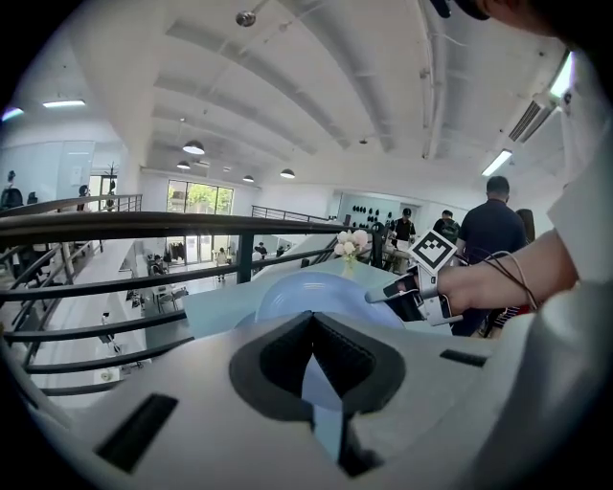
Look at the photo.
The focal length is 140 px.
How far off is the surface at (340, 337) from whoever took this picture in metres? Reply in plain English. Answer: The estimated depth of the surface at (340, 337) from the camera is 0.07 meters.
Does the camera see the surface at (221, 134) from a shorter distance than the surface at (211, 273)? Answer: no
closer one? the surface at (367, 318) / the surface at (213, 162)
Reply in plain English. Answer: Of the surface at (367, 318) and the surface at (213, 162), the camera is closer to the surface at (367, 318).
